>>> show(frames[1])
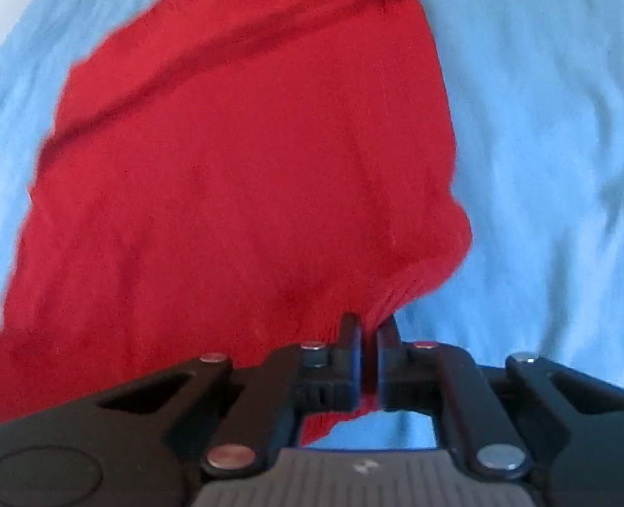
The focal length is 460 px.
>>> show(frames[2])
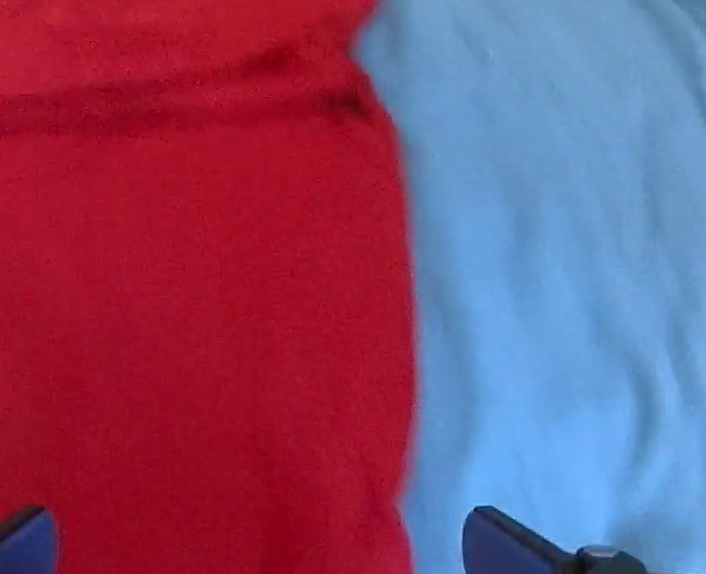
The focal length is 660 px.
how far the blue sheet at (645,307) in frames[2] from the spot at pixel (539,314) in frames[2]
0.049 m
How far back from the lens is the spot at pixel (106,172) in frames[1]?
0.406 m
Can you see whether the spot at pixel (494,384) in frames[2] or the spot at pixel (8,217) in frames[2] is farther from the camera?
the spot at pixel (8,217) in frames[2]
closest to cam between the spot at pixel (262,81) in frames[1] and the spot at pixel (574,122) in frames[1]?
the spot at pixel (574,122) in frames[1]
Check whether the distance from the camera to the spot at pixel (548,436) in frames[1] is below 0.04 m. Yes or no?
no
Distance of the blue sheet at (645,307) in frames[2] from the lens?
0.264 m
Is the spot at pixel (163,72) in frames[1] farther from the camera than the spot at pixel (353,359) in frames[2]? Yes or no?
yes
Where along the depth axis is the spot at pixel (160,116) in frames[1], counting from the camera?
0.406 m
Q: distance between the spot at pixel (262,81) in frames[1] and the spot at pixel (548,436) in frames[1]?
0.353 m
